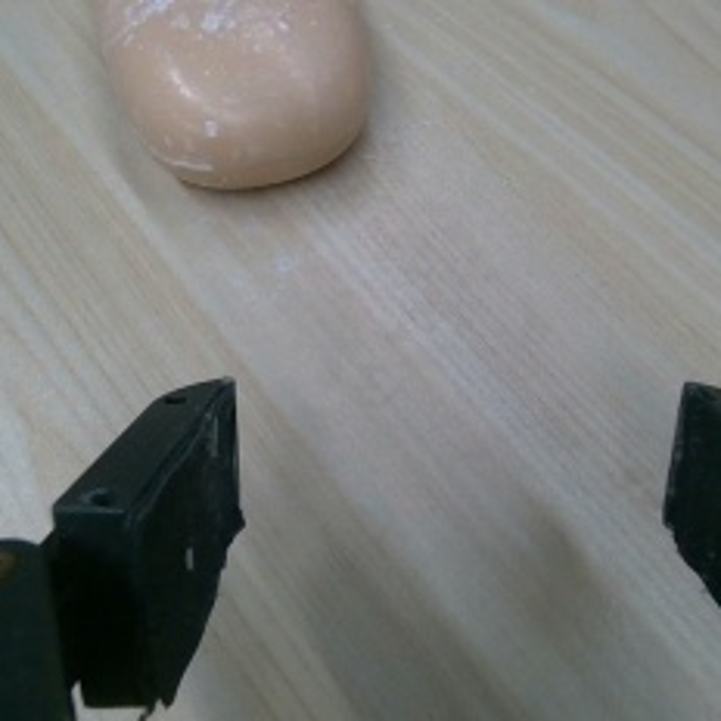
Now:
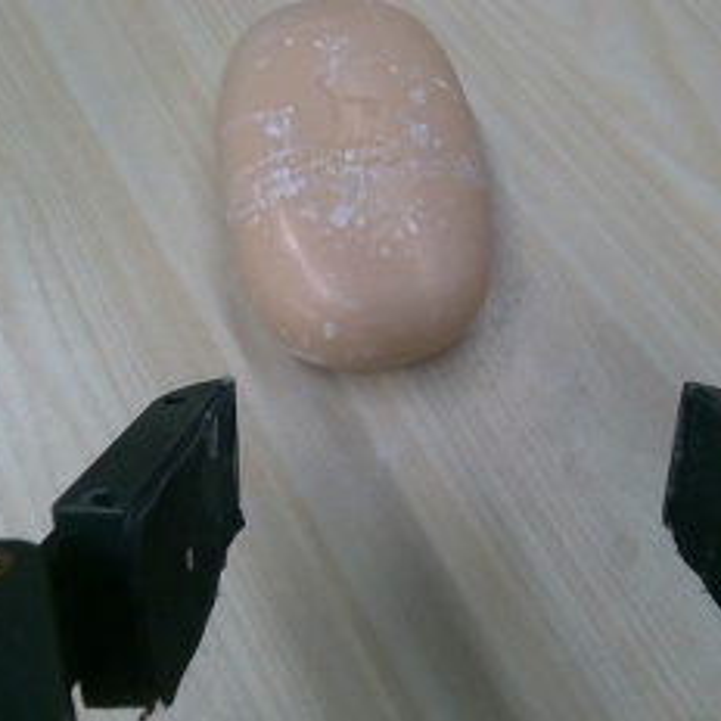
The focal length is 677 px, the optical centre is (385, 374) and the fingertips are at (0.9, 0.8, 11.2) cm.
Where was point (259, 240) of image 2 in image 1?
[134, 56]
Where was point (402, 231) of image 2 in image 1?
[273, 30]
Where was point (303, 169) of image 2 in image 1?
out of view
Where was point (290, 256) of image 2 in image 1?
[165, 63]
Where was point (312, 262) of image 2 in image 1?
[186, 65]
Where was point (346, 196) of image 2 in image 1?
[215, 5]
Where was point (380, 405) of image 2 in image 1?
[278, 225]
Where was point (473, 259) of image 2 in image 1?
[347, 55]
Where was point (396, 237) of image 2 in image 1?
[267, 35]
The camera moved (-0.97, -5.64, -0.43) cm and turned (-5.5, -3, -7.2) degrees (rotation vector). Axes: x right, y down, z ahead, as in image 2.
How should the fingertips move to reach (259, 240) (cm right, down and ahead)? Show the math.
Match in image 1: (134, 56)
Lens distortion: small
Corrected for the turn = (134, 56) rotated by (5.5, 3, 7.2) degrees = (208, -49)
Parallax in y = -49 - 240 = -289 px
Pixels from centre = -49 - 374 = -423 px
Depth = (focal length × move down - pixels from centre × move ahead) / parallax = (677 × (-5.64) - (-423) × (-0.43)) / (-289) = (-3818.28 - 181.89) / (-289) = -4000.17 / (-289) = 13.8 cm
Right of the camera = (x - centre x) × depth / focal length = (259 - 385) × 13.8 / 677 = -2.6 cm
Down from the camera = (y - centre y) × depth / focal length = (240 - 374) × 13.8 / 677 = -2.7 cm
Offset = (right, down, depth) - fingertips = (-2.6, -2.7, 13.8) - (0.9, 0.8, 11.2) = (-3.5, -3.5, 2.6) cm
Would the fingertips close on that exact spot? no
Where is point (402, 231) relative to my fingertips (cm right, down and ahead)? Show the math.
Match in image 1: (273, 30)
Lens distortion: small
Corrected for the turn = (273, 30) rotated by (5.5, 3, 7.2) degrees = (354, -64)
Parallax in y = -64 - 231 = -295 px
Pixels from centre = -64 - 374 = -438 px
Depth = (focal length × move down - pixels from centre × move ahead) / parallax = (677 × (-5.64) - (-438) × (-0.43)) / (-295) = (-3818.28 - 188.34) / (-295) = -4006.62 / (-295) = 13.6 cm
Right of the camera = (x - centre x) × depth / focal length = (402 - 385) × 13.6 / 677 = 0.3 cm
Down from the camera = (y - centre y) × depth / focal length = (231 - 374) × 13.6 / 677 = -2.9 cm
Offset = (right, down, depth) - fingertips = (0.3, -2.9, 13.6) - (0.9, 0.8, 11.2) = (-0.6, -3.7, 2.4) cm
Would the fingertips close on that exact spot? no
